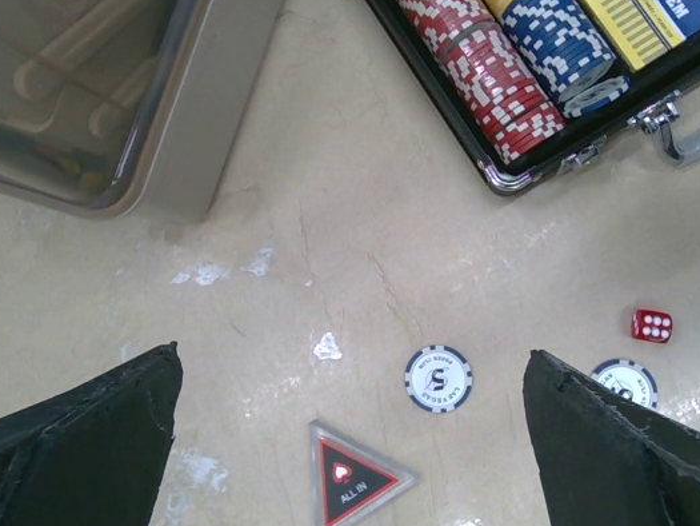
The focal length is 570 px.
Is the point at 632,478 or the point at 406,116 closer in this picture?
the point at 632,478

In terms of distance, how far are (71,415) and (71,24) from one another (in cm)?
17.9

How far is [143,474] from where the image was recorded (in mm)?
124

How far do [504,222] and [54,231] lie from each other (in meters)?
0.30

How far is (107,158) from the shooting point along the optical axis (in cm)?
26.0

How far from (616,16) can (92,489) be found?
1.126 feet

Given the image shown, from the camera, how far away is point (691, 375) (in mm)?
318

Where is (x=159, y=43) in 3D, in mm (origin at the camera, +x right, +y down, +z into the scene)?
(-86, -99, 264)

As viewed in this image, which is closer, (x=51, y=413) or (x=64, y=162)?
(x=51, y=413)

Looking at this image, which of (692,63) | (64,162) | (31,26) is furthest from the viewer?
(692,63)

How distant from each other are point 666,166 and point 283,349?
25.8 cm

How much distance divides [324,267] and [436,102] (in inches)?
4.77

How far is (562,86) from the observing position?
0.31 metres

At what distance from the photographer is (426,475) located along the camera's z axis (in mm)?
339

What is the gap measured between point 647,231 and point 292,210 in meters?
0.22

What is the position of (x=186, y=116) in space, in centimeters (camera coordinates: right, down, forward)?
(-8.2, -7.3, 29.2)

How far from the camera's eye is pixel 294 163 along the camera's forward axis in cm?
37.1

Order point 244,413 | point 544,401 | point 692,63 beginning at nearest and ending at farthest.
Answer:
1. point 544,401
2. point 692,63
3. point 244,413

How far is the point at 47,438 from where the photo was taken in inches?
3.50

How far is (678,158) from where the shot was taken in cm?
32.0

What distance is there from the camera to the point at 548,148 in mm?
307

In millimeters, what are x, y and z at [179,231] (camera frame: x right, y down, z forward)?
(-110, -20, 379)
